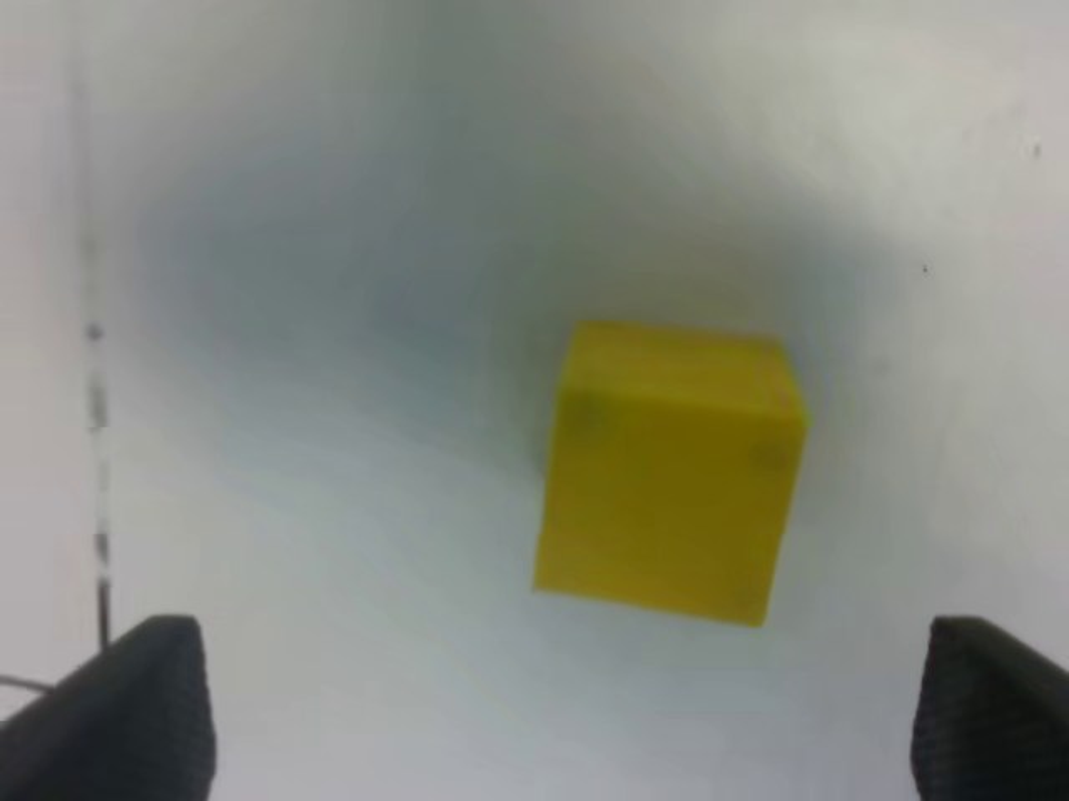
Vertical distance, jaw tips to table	87 mm.
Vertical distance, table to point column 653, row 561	38 mm.
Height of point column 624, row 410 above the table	36 mm.
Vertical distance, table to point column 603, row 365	23 mm.
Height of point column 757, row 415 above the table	36 mm.
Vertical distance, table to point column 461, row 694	0 mm.
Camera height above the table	188 mm.
